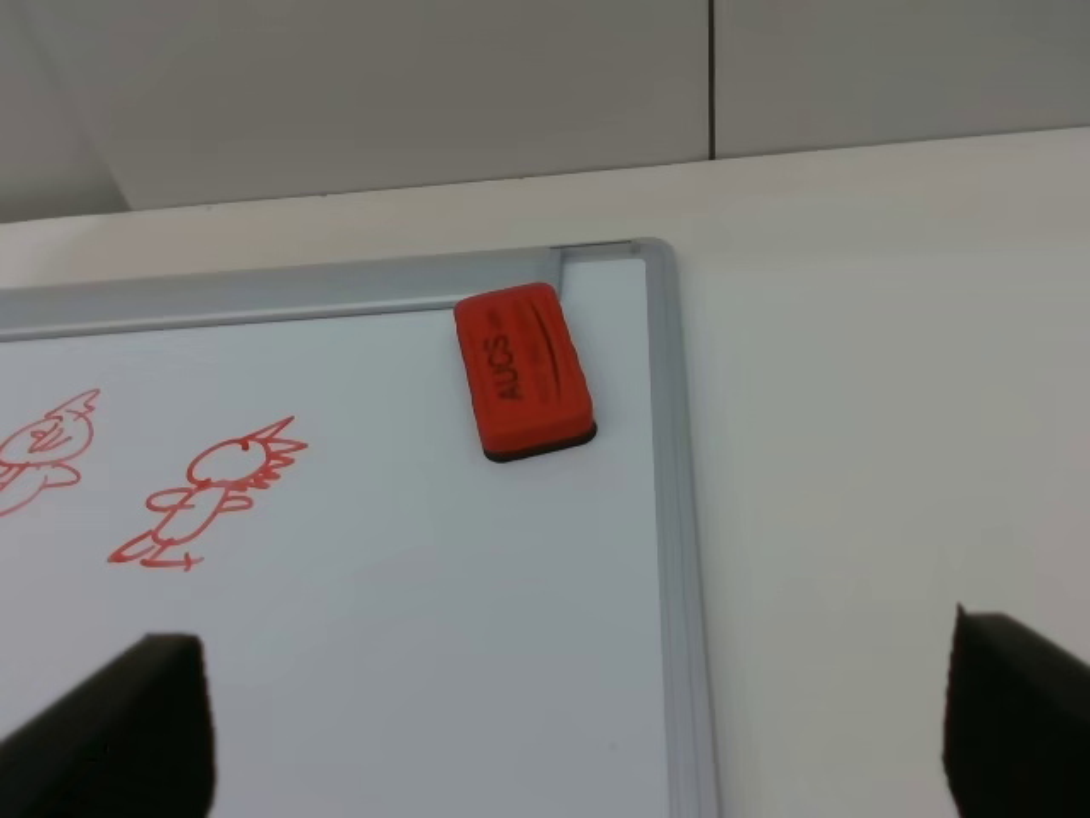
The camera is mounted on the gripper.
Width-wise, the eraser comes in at 2.2 inches.
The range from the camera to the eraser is 20.1 inches.
